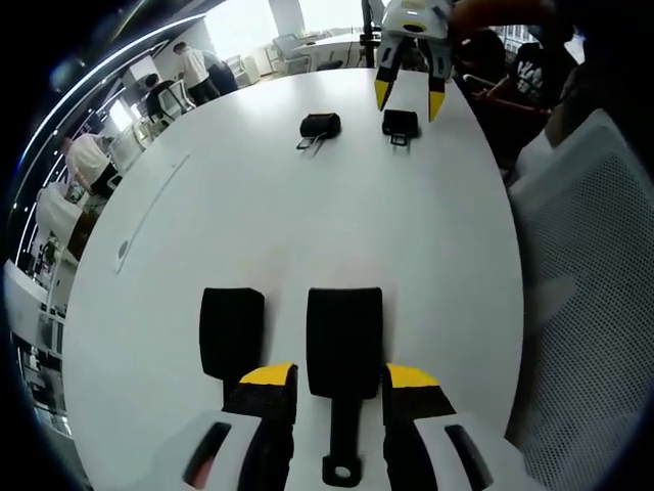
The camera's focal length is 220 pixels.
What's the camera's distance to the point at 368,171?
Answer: 231 millimetres
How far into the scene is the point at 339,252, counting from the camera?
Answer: 191 millimetres
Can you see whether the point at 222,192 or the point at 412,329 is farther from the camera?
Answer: the point at 222,192
